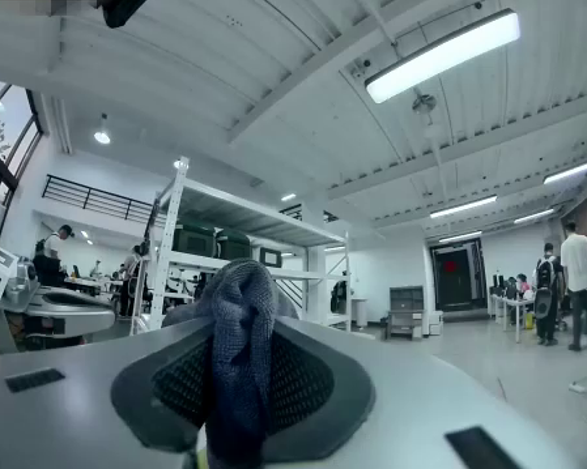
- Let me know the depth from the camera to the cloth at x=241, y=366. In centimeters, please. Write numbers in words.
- eight centimetres
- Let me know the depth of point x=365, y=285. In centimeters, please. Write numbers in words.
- five hundred forty-nine centimetres
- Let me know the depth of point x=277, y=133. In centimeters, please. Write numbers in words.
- one hundred ninety-nine centimetres
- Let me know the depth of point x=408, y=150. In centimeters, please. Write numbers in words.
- two hundred twenty-nine centimetres
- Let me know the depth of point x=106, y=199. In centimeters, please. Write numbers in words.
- four hundred forty-three centimetres
